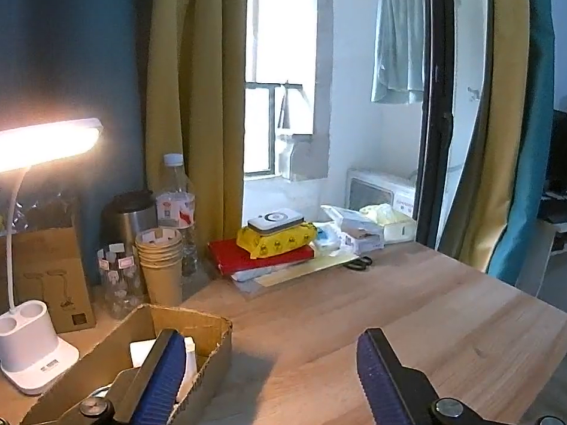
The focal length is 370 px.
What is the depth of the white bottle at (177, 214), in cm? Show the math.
Actual size ≈ 6.2 cm
Endpoints: (157, 215), (194, 214)
Size in the image = √((194 − 157)² + (215 − 214)²) = 37 px
Distance = focal length × actual size / size in the image = 370 × 6.2 / 37 = 62.0 cm
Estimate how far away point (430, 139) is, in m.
1.143
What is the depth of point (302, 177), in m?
2.542
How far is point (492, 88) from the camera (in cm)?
99.1
